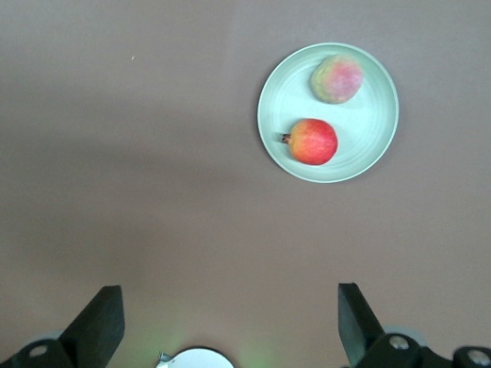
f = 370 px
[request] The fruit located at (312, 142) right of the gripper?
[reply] Yes.
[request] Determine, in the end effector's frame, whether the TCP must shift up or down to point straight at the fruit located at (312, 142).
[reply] Up.
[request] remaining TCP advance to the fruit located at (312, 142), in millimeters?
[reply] 398 mm.
